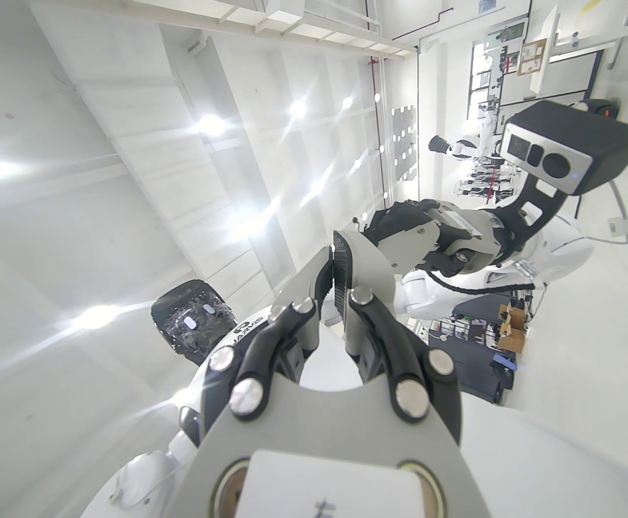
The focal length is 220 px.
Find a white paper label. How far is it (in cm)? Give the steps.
Pixel: (282, 484)
Edge pixels: (244, 483), (420, 483)
Apparent size = 420 − 244 = 176 px
Real size ≈ 3.4 cm
Distance from the camera = focal length × real size ÷ apparent size = 220 × 3.4 ÷ 176 = 4.2 cm
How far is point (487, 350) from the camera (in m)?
3.83
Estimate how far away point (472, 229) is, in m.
0.20
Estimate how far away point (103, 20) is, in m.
2.71
